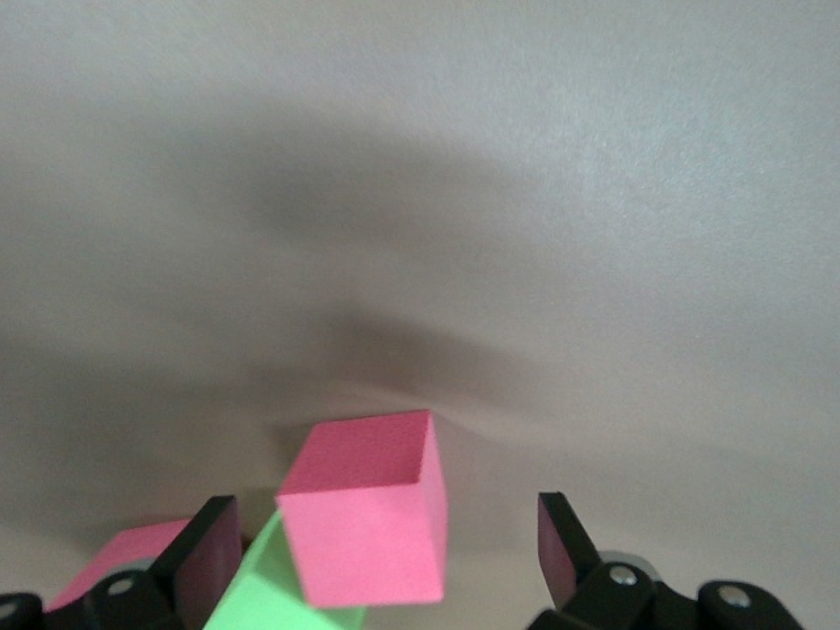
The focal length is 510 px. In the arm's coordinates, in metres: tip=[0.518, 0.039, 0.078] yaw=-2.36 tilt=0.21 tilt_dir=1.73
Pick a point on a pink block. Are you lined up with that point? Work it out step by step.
Pink block: at (362, 492)
Going straight down, the gripper lands at: (420, 392)
Error right in the image ≈ -0.016 m
Error up in the image ≈ -0.016 m
Image right, in the arm's axes = (cos(yaw), sin(yaw)) = (cos(-2.36), sin(-2.36)) = (-0.710, -0.704)
Image up, in the arm's axes = (-sin(yaw), cos(yaw)) = (0.704, -0.710)
Move = error right × image right + error up × image up = -0.016 × (-0.710, -0.704) + (-0.016) × (0.704, -0.710) = (0.000, 0.023) m
Target = tip + move = (0.518, 0.039) + (0.000, 0.023) = (0.518, 0.062) m
Distance to move = √(0.000² + 0.023²) = 0.023 m
Lined up (within 0.02 m)? 0.023 ≥ 0.02, so no
